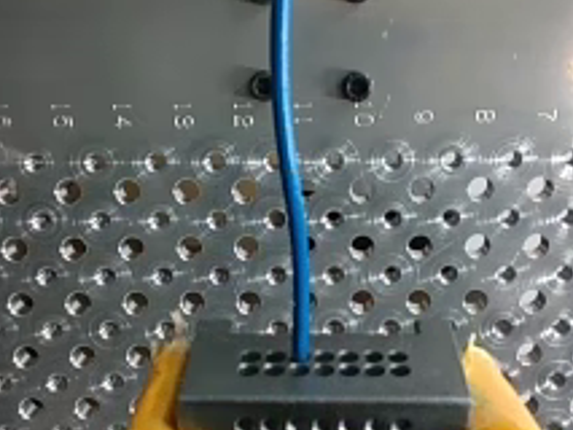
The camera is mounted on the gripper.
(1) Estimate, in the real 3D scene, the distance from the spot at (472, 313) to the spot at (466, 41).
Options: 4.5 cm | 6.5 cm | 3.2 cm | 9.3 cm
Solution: 9.3 cm
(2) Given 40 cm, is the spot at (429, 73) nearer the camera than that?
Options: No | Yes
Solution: Yes
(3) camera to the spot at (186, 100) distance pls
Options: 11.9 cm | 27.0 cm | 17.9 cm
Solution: 27.0 cm
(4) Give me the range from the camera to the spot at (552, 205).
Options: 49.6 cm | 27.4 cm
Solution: 27.4 cm
